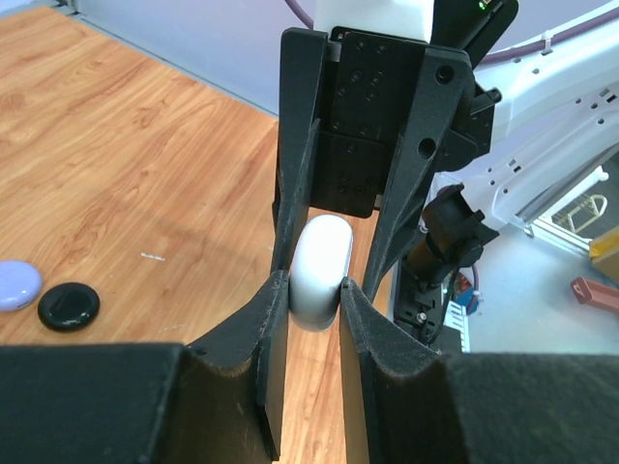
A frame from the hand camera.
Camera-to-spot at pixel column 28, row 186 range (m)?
0.423

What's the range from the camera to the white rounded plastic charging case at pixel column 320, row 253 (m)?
0.141

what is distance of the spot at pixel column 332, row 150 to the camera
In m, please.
0.208

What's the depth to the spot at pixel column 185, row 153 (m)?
0.553

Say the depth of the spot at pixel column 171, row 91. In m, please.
0.633

